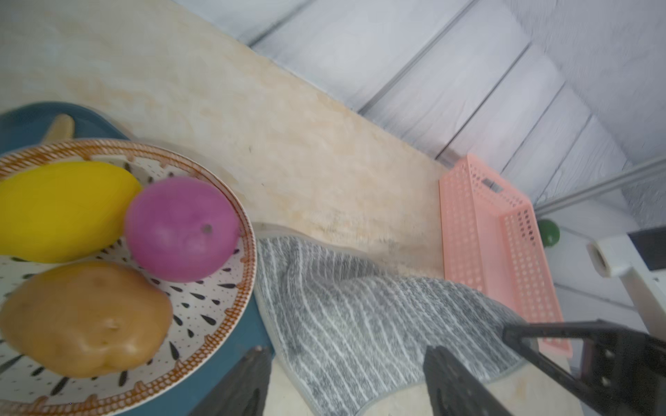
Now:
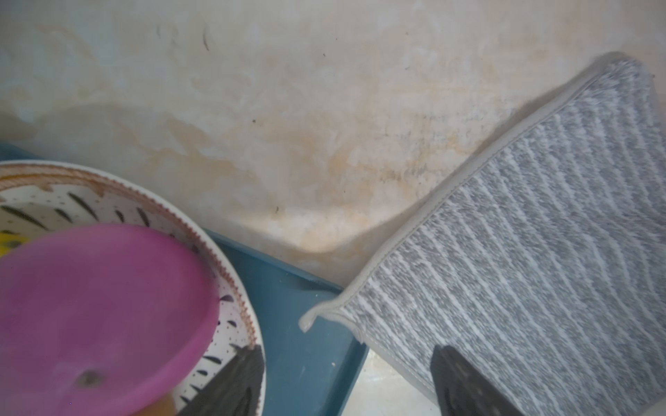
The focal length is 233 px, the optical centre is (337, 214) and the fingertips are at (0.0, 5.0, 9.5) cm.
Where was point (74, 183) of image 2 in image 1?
[183, 169]
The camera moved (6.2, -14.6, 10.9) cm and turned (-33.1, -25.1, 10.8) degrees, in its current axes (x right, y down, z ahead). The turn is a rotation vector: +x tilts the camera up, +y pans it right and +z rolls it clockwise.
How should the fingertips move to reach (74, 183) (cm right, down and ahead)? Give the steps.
In image 1: (183, 169)
Lens distortion: small
Corrected for the turn = (183, 169) rotated by (33.1, 25.1, -10.8) degrees = (264, 45)
Parallax in x = 264 - 74 = 190 px
Pixels from centre = 264 - 337 = -73 px
Depth = (focal length * move right - pixels from centre * move ahead) / parallax = (233 * 6.2 - (-73) * 10.9) / 190 = (1444.6 - (-795.7)) / 190 = 2240.3 / 190 = 11.8 cm
Right of the camera = (x - centre x) * depth / focal length = (74 - 337) * 11.8 / 233 = -13.3 cm
Down from the camera = (y - centre y) * depth / focal length = (183 - 214) * 11.8 / 233 = -1.6 cm
From the fingertips = (right, down, depth) - fingertips = (-13.3, -1.6, 11.8) - (0.0, 5.0, 9.5) = (-13.3, -6.6, 2.3) cm
Between the fingers? no
